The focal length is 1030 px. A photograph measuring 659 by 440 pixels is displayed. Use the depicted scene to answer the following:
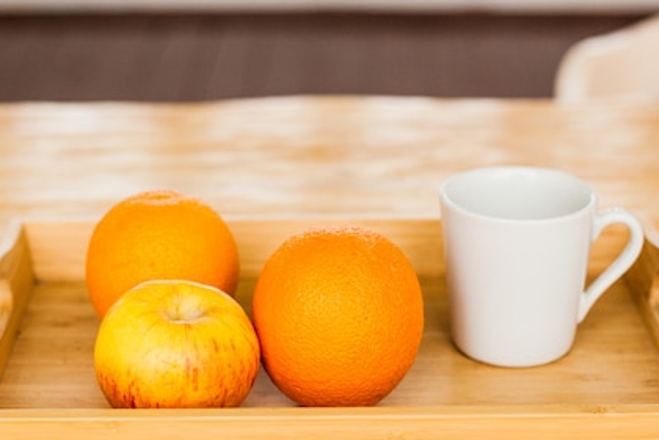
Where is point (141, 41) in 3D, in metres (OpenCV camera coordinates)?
(-0.67, -0.64, 3.71)

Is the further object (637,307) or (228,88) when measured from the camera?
(228,88)

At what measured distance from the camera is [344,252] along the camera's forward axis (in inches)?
24.5

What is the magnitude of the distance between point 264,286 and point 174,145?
0.53 metres

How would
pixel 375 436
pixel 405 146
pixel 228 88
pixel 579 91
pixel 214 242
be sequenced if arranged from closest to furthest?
pixel 375 436
pixel 214 242
pixel 405 146
pixel 579 91
pixel 228 88

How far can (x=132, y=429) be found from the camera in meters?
0.57

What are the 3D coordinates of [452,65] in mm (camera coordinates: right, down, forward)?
(413, -518, 3482)

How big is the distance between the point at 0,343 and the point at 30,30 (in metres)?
3.31

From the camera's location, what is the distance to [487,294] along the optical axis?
2.26 feet

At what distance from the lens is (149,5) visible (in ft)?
12.7

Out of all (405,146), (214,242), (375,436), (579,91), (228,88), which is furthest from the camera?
(228,88)

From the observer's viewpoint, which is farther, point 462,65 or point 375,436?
point 462,65

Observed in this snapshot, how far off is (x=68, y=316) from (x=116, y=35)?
313 cm

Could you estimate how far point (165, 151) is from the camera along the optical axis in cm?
112

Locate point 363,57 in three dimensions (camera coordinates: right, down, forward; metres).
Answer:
(0.12, -0.55, 3.54)

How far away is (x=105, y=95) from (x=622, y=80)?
219 cm

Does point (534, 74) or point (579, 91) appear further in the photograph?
point (534, 74)

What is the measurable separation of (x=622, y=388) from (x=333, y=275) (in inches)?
8.8

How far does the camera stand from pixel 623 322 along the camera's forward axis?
0.77 metres

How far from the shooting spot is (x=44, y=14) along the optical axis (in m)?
3.87

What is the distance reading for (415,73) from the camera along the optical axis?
3417mm

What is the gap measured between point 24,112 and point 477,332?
0.73 metres

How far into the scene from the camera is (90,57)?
141 inches
